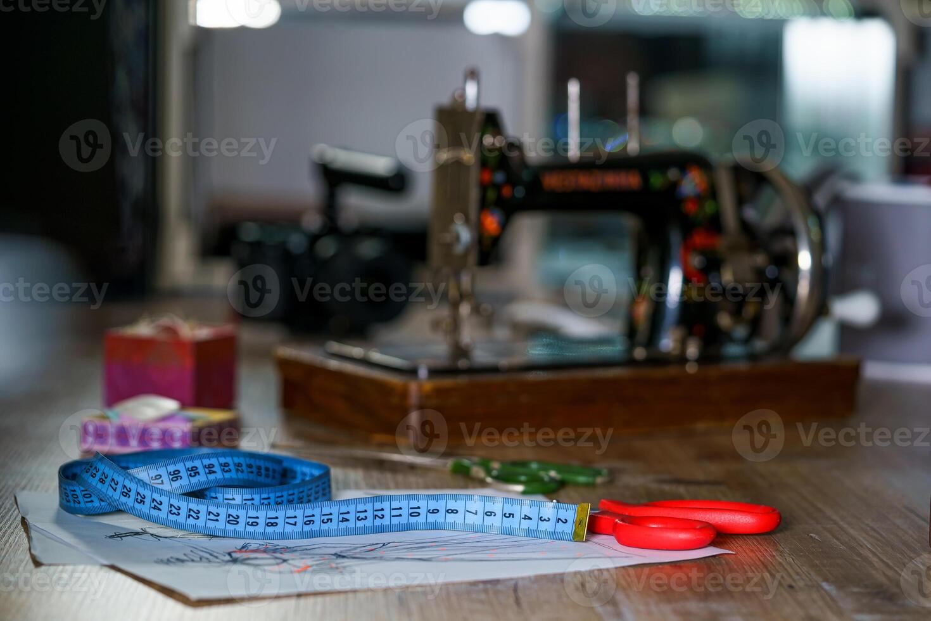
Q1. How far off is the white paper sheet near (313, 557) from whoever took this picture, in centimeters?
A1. 85.9 cm

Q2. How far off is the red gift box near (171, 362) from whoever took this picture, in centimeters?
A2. 121.2 cm

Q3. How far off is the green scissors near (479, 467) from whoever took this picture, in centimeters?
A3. 103.3 cm

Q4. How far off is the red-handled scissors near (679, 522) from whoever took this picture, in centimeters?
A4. 89.1 cm

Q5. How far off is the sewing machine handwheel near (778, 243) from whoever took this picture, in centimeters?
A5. 132.6 cm

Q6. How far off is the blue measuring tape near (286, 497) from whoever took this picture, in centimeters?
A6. 93.9 cm

